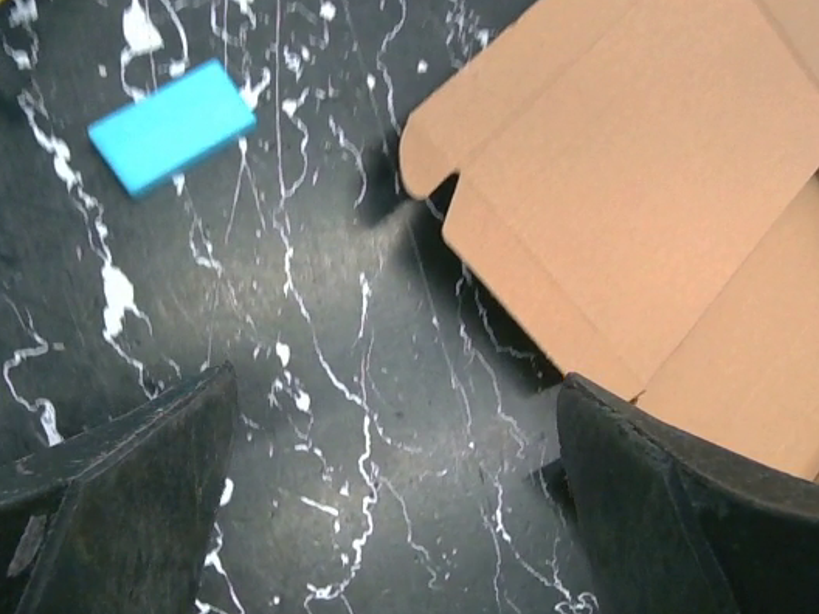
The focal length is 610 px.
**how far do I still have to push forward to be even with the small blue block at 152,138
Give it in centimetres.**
Around 11.7cm forward.

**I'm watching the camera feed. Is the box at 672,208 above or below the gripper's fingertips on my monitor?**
In the shot, the box at 672,208 is above the gripper's fingertips.

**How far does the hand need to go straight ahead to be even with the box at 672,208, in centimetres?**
Close to 13.7cm.

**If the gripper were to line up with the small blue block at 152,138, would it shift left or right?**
Left for the small blue block at 152,138.

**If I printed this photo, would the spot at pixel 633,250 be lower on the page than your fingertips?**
No.

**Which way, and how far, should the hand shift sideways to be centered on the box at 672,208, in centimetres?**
From here, 12.7cm to the right.

